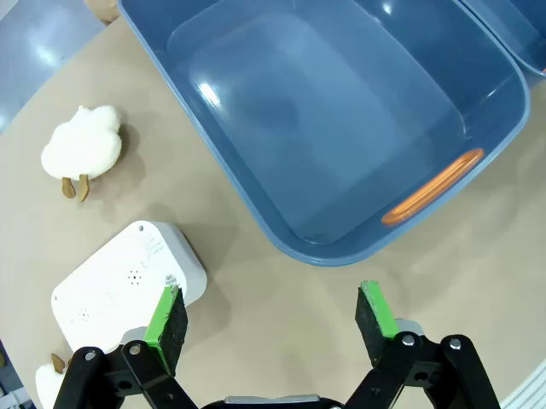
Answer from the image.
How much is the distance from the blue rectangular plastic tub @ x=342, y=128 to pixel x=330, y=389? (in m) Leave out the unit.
0.221

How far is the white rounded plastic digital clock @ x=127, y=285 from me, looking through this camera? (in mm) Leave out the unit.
208

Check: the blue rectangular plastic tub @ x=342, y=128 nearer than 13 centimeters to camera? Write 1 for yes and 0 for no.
0

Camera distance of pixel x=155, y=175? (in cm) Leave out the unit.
26.6

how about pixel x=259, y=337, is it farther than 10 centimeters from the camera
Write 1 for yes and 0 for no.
1

